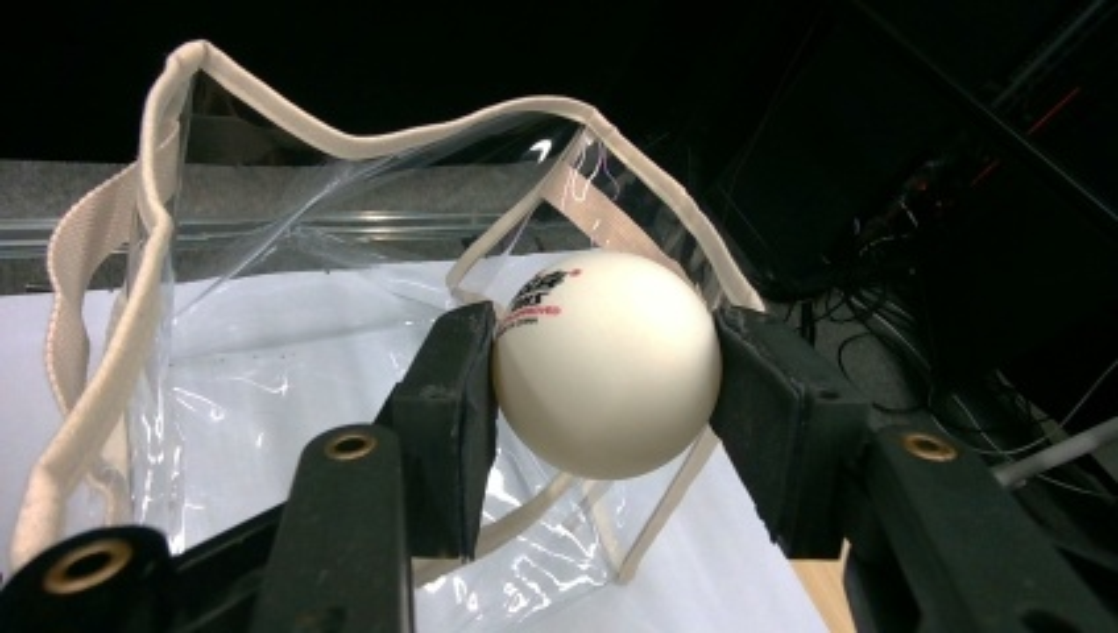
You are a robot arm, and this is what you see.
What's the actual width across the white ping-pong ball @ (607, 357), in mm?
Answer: 37 millimeters
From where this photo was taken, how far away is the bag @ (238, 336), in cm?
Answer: 36 centimeters
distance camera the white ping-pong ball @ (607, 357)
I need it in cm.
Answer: 9 centimeters
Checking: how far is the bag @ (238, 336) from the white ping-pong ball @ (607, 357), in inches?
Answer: 14 inches
